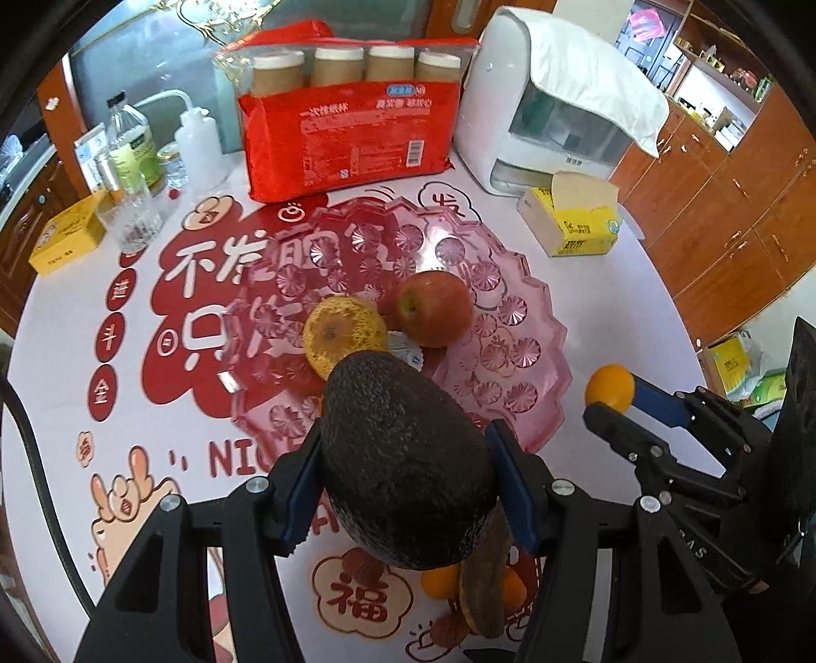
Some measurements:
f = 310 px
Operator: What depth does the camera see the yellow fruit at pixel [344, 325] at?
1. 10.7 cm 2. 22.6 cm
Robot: 2
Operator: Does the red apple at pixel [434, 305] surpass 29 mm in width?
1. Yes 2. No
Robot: 1
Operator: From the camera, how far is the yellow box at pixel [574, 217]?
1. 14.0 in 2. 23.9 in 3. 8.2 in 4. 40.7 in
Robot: 1
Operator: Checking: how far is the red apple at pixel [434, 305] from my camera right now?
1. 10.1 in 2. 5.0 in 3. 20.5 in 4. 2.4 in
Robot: 1
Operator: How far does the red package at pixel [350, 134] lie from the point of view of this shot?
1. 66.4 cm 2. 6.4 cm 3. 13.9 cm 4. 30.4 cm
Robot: 4
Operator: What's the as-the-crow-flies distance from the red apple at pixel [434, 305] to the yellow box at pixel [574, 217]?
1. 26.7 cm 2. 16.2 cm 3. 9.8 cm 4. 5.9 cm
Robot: 1
